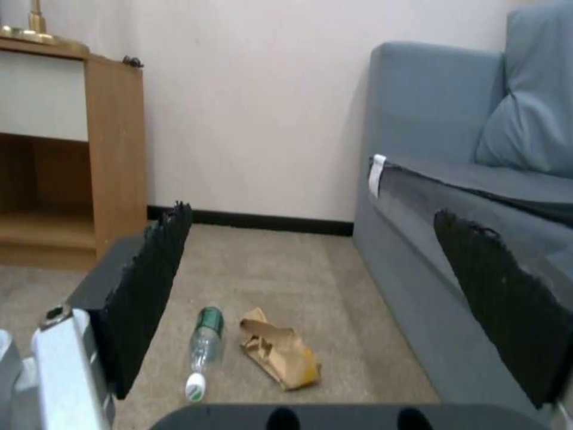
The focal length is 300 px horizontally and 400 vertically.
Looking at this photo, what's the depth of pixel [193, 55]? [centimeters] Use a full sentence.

The distance from the camera to pixel [193, 55] is 108.8 centimeters.

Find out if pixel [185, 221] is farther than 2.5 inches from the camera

Yep.

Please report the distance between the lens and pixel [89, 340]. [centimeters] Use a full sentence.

The camera is separated from pixel [89, 340] by 6.6 centimeters.

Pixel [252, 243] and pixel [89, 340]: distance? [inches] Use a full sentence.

As the crow flies, pixel [252, 243] to pixel [89, 340] is 40.7 inches.

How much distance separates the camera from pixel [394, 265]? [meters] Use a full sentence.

The z-distance from the camera to pixel [394, 265] is 0.765 meters.

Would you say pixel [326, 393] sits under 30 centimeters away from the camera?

Nope.

